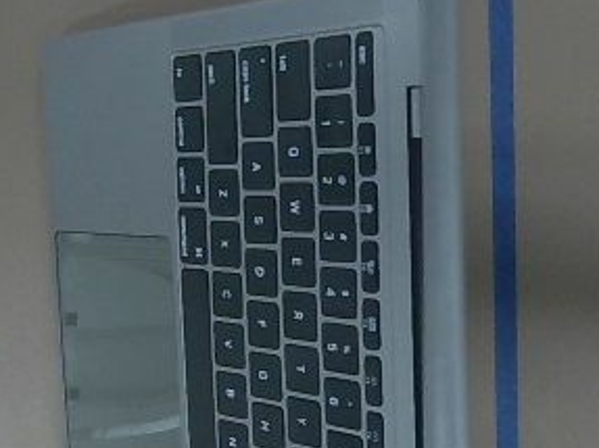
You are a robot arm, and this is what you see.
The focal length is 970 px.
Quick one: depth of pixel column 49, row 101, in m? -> 0.458
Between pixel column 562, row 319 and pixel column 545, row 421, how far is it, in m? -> 0.048
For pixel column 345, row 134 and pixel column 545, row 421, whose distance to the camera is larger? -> pixel column 545, row 421
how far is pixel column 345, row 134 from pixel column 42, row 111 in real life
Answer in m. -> 0.202
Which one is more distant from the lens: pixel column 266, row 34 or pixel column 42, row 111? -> pixel column 42, row 111
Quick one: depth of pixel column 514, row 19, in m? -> 0.410
